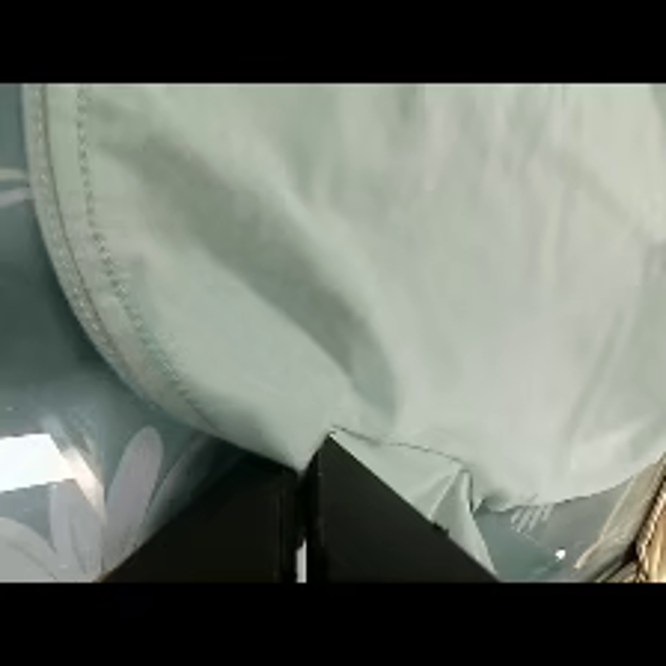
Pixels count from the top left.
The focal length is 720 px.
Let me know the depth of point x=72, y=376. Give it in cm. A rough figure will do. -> 16 cm
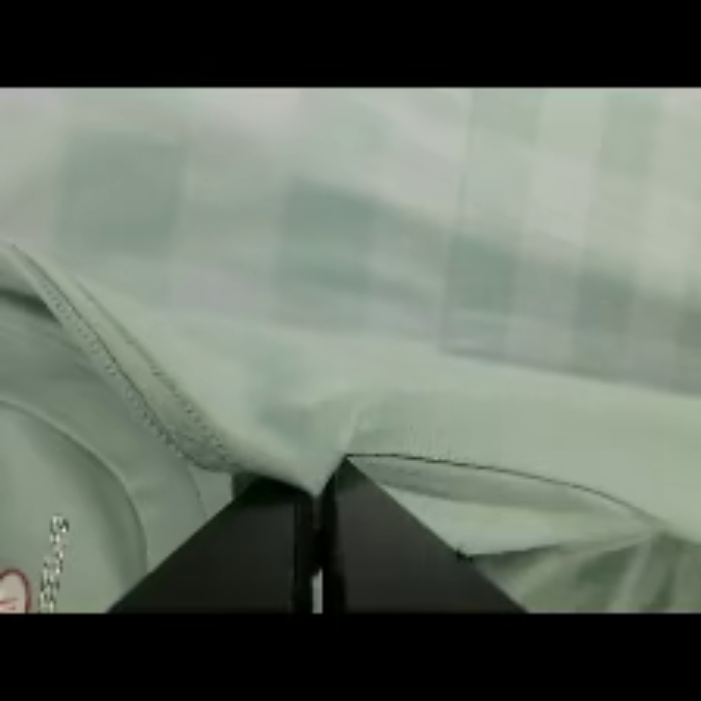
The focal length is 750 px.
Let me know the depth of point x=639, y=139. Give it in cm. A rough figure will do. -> 36 cm
